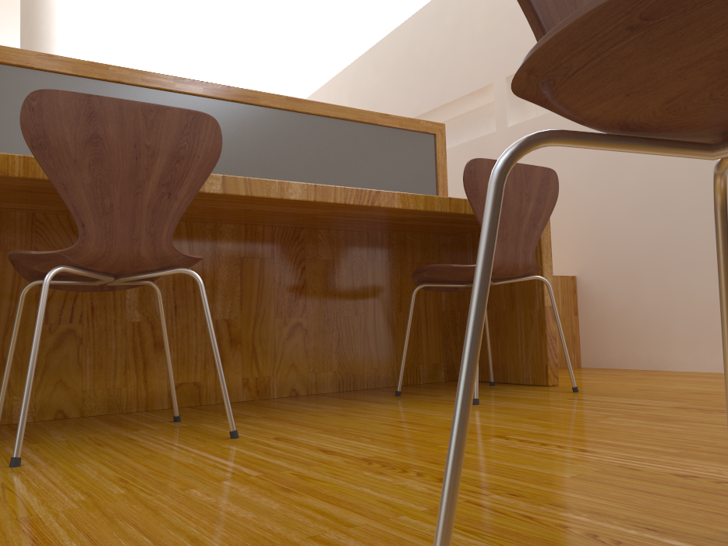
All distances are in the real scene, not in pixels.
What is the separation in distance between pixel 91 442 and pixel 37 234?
2.30 ft

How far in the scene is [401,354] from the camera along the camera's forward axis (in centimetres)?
251

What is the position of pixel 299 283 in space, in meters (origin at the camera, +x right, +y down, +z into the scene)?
(-0.21, 0.03, 2.31)

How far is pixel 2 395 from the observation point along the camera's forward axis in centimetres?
152

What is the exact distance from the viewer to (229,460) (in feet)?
3.93

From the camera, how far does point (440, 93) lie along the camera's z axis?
3.97 metres

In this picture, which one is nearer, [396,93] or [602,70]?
[602,70]

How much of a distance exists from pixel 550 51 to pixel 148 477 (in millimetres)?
925

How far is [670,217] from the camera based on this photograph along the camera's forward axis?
2752mm

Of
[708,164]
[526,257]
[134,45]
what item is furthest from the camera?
[134,45]

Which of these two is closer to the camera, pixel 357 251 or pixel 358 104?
pixel 357 251

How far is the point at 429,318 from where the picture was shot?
2602 mm

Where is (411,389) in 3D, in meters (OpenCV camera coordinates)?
(0.16, 0.40, 2.35)

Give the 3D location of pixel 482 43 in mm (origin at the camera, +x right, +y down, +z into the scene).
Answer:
(632, -1229, 3685)

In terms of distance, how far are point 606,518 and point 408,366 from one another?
5.79 feet

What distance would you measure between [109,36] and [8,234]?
5750 millimetres

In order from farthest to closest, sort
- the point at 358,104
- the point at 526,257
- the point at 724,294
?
1. the point at 358,104
2. the point at 526,257
3. the point at 724,294

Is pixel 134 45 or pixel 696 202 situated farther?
pixel 134 45

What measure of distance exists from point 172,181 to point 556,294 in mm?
2072

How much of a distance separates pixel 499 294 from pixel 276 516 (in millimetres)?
1764

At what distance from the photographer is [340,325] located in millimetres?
2383

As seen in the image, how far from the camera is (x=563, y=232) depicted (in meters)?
3.21

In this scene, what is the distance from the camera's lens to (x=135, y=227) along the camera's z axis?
4.57 ft
